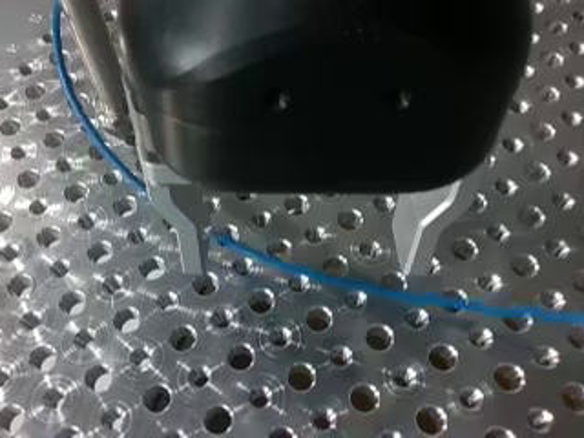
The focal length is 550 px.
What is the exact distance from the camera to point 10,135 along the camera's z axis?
220mm

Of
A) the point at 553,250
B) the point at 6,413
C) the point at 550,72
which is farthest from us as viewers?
the point at 550,72

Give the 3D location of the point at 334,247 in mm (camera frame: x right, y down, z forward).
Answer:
(15, 10, 196)

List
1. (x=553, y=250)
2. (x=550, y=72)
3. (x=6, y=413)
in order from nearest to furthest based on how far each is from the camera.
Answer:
(x=6, y=413), (x=553, y=250), (x=550, y=72)

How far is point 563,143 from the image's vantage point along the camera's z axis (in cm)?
21.9

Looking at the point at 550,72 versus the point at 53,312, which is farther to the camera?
the point at 550,72

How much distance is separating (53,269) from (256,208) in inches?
2.94

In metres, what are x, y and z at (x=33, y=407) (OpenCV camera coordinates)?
(-0.080, 0.059, 0.167)

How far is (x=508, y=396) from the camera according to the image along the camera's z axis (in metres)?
0.171

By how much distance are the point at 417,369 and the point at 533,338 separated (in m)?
0.039

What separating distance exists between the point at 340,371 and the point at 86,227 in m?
0.104

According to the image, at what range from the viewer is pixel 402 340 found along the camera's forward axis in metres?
0.179

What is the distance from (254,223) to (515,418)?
0.342 feet

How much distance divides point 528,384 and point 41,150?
7.61 inches

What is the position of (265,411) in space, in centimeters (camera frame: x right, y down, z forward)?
(-0.8, 5.9, 16.8)

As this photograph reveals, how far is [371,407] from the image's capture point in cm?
17.0

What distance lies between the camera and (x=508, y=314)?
0.184 meters

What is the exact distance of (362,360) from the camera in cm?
17.6

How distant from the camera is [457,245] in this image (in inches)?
7.79

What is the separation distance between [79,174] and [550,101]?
189mm

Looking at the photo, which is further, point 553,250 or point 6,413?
point 553,250

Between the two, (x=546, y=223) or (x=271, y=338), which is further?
(x=546, y=223)

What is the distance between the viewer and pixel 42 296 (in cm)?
18.6
